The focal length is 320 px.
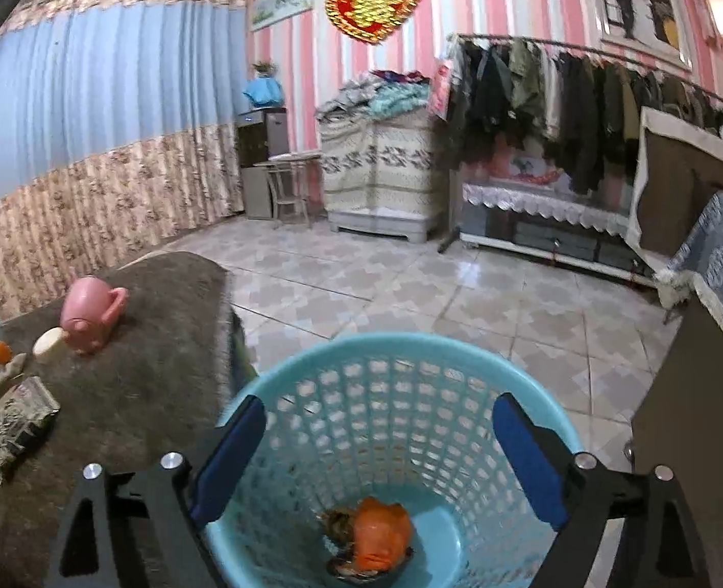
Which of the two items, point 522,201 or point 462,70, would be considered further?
point 522,201

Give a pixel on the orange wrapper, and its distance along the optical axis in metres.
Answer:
(379, 535), 0.246 metres

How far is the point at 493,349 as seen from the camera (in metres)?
1.016

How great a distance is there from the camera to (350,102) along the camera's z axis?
5.541 ft

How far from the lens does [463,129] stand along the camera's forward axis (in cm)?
140.7

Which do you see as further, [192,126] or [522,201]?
[192,126]

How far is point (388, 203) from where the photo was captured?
1.915 meters

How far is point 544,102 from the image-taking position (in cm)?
118.2

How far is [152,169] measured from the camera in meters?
2.058

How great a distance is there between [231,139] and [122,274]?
8.960ft

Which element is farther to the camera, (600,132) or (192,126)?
(192,126)

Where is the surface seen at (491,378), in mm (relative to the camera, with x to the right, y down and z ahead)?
(109, 70, 242)

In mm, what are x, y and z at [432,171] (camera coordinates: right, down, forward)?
(418, -740, 1769)

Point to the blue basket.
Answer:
[478, 376]

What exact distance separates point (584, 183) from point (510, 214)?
0.503 m

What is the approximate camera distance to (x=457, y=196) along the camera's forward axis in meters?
1.943

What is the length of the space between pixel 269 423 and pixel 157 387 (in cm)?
10.6

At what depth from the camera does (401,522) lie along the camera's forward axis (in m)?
0.266

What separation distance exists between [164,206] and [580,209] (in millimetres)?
3055
